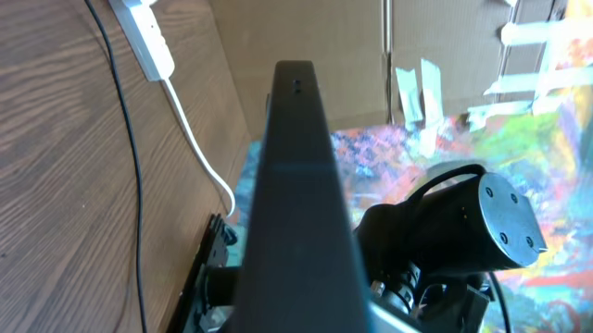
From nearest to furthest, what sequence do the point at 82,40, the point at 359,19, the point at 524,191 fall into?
the point at 82,40 < the point at 359,19 < the point at 524,191

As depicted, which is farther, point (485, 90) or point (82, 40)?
point (485, 90)

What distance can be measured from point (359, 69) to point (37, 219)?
76.9 centimetres

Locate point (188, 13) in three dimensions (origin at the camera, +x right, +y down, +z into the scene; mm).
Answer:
(-229, -326, 631)

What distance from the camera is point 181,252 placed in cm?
48.9

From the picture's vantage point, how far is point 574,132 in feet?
3.058

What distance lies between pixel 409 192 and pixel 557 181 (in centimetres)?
51.0

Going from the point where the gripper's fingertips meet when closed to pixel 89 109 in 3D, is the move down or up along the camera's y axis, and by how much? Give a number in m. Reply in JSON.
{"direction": "up", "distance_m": 0.100}

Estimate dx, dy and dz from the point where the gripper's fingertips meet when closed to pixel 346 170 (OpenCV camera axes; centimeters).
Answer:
(17.5, -2.3, 96.3)

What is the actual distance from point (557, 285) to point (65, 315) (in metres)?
1.856

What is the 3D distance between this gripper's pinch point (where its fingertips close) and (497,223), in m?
0.136

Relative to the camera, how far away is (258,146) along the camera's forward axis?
3.341 feet

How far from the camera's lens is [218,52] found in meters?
0.779

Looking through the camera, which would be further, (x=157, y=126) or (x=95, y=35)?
(x=157, y=126)

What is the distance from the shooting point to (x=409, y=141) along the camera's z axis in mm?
980

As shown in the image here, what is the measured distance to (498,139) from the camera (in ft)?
3.136

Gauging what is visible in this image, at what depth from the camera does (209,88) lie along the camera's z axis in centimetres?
69.3

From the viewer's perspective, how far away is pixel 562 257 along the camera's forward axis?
4.200 ft

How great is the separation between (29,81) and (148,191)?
0.634ft

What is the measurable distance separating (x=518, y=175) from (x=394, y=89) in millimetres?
580

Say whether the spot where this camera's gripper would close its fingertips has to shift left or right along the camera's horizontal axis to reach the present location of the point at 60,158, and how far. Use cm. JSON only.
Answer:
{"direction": "left", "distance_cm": 23.5}

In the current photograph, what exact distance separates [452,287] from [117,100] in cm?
42.6

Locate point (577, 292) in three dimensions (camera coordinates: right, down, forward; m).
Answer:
(1.328, 0.594, 1.415)

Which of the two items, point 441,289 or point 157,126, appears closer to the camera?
point 441,289

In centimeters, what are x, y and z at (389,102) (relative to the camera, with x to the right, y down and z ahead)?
(27.4, -19.4, 89.1)

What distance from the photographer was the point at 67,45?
1.052 ft

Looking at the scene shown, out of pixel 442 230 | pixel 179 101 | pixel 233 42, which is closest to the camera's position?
pixel 442 230
